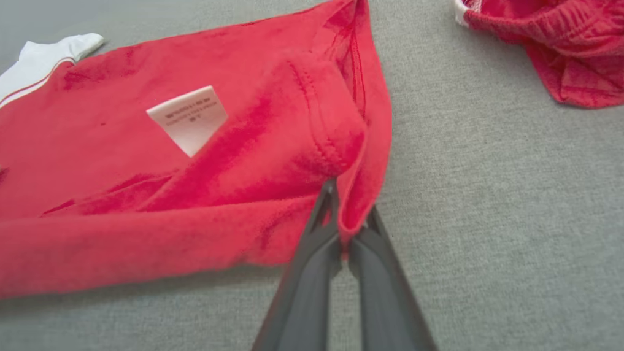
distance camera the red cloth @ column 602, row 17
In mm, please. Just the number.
130
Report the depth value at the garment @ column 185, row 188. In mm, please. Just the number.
151
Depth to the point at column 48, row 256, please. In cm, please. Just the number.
15.1
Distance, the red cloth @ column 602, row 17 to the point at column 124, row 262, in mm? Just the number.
260
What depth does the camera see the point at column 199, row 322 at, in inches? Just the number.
6.2
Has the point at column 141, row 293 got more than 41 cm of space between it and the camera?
no
